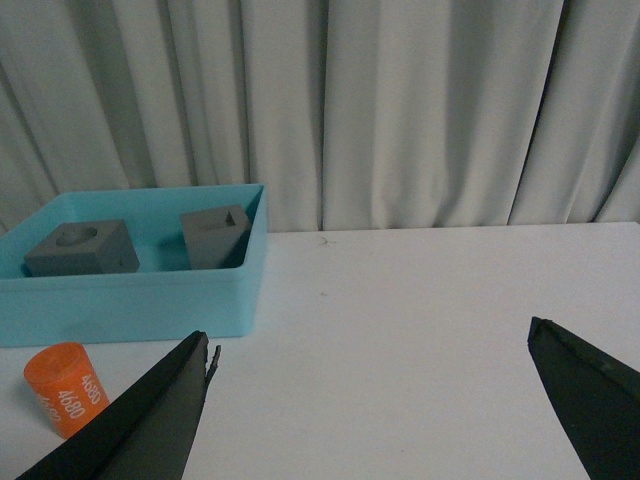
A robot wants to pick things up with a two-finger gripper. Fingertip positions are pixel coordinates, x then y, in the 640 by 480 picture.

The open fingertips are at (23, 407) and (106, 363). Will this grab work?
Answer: Yes

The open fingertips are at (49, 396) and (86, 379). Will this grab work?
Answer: No

